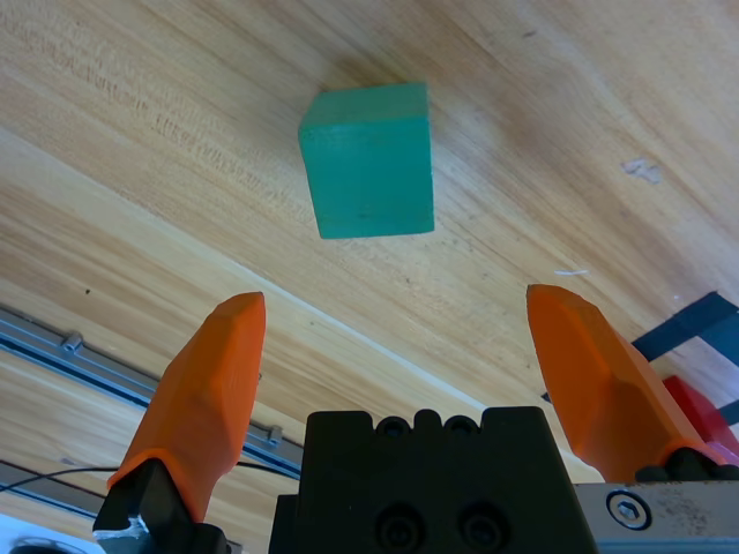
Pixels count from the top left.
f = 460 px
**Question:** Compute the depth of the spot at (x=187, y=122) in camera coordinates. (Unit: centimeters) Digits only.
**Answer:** 18.0

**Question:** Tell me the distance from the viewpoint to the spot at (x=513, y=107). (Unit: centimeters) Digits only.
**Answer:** 16.7

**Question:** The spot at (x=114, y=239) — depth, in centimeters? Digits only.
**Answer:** 21.9

